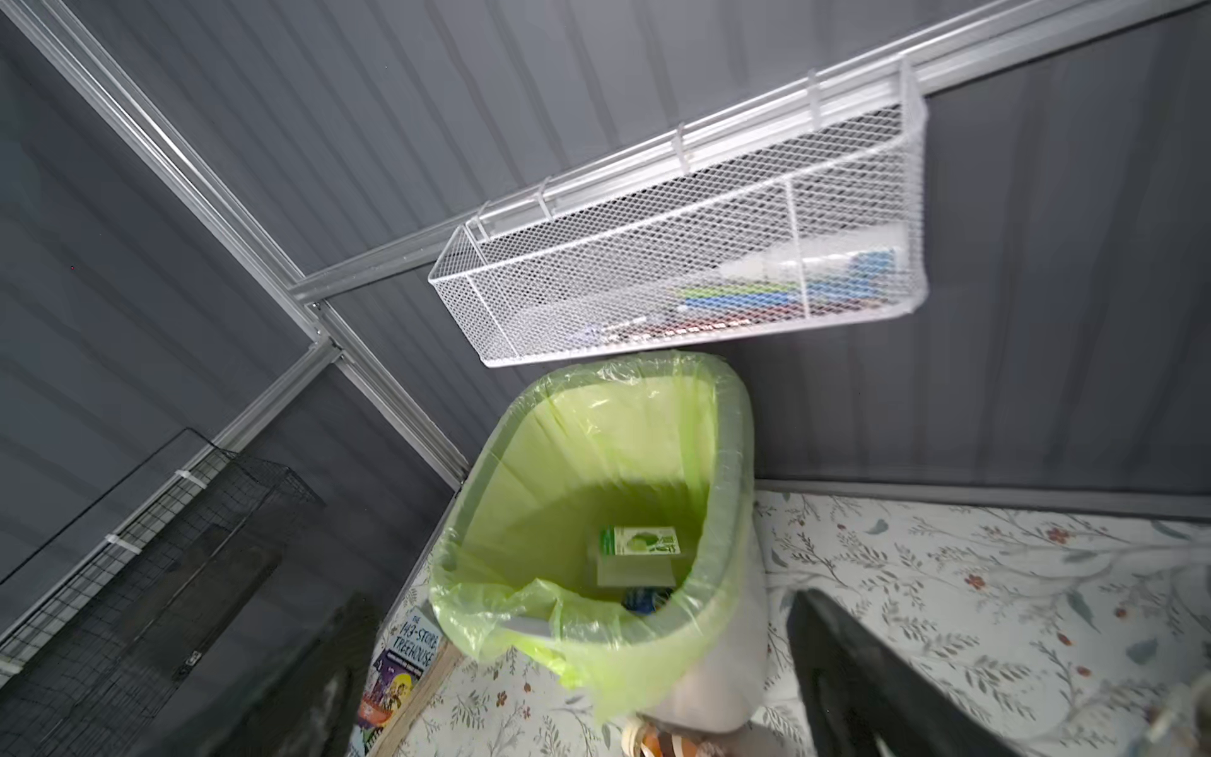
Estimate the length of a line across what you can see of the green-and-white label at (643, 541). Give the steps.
Actual size ≈ 9.0 cm
Opposite edges: (601, 541), (677, 541)
Size in pixels = 677 - 601 = 76 px
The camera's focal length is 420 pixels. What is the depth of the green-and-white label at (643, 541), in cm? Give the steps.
Distance from the camera = focal length × actual size / size in pixels = 420 × 9.0 / 76 = 49.7 cm
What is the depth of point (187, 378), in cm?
59.2
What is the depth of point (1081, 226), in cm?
31.5
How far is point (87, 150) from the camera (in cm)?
52.8
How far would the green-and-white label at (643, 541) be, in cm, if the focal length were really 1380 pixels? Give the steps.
Distance from the camera = focal length × actual size / size in pixels = 1380 × 9.0 / 76 = 163.4 cm
